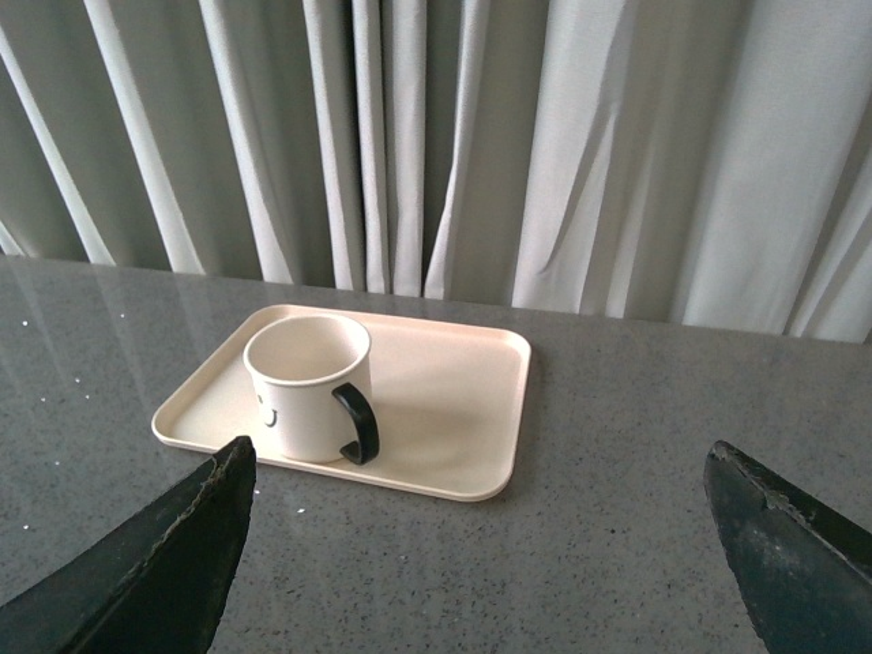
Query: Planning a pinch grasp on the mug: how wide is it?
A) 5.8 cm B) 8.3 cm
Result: B
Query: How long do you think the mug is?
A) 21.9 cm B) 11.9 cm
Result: B
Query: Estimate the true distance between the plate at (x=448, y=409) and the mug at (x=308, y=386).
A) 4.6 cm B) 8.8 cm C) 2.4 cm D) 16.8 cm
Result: D
